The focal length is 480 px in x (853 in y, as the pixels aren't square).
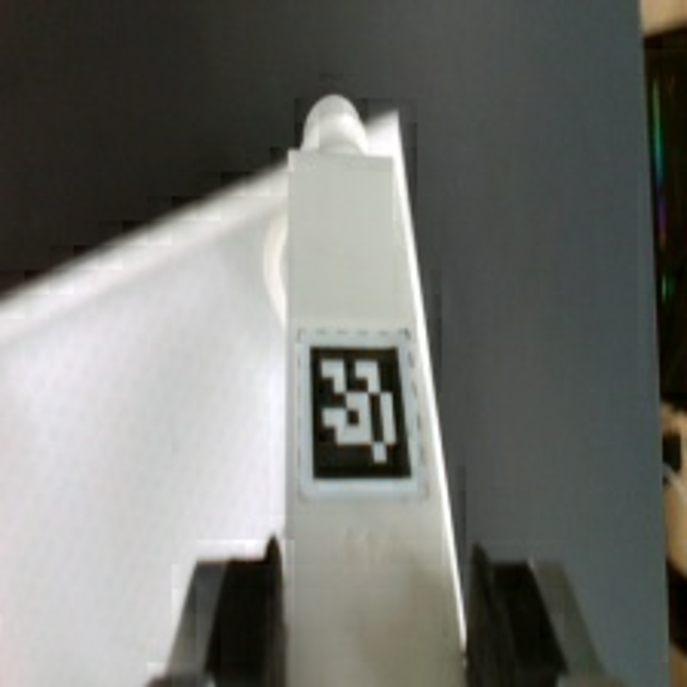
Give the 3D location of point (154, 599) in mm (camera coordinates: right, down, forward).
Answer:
(-88, 67, 220)

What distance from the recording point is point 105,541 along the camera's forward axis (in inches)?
8.29

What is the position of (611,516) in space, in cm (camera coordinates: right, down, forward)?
(16.2, 6.2, 29.8)

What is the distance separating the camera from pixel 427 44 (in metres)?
0.228

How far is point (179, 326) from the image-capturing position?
20.8 cm

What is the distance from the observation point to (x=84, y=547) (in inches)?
8.20

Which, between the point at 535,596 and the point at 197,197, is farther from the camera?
the point at 197,197

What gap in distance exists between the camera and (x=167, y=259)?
8.01 inches

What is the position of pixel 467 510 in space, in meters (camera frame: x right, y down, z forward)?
(0.066, 0.054, 0.267)

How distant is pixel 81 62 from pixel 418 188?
0.146 meters

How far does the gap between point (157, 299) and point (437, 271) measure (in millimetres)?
131

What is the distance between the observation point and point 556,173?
0.840ft

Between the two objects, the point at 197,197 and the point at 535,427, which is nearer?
the point at 197,197

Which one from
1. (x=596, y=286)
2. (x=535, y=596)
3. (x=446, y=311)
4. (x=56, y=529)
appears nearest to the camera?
(x=535, y=596)

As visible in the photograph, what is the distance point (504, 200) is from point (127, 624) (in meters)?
0.213

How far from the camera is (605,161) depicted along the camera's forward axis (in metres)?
0.264

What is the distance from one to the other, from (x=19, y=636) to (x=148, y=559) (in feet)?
0.177

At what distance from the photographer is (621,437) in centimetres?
29.2

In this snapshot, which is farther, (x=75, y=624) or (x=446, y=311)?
(x=446, y=311)

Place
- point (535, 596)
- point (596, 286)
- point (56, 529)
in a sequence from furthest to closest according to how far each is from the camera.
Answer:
point (596, 286) > point (56, 529) > point (535, 596)

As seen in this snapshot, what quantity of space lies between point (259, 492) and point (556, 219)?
0.174 metres

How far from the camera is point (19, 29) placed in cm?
18.1

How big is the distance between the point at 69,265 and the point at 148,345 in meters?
0.035
